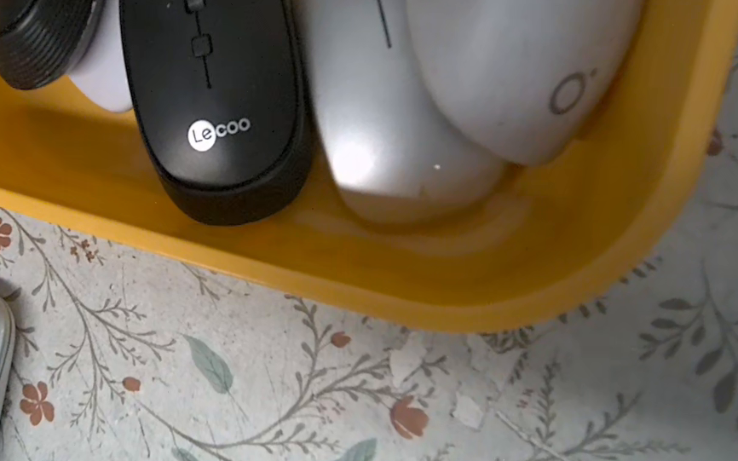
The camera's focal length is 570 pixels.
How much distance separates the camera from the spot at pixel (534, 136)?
6.8 in.

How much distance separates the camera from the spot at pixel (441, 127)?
7.6 in.

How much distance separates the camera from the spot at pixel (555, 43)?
6.4 in.

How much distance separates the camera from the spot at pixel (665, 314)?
8.2 in.

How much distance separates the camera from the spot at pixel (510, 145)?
6.8 in.

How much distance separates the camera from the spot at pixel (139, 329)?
8.8 in.

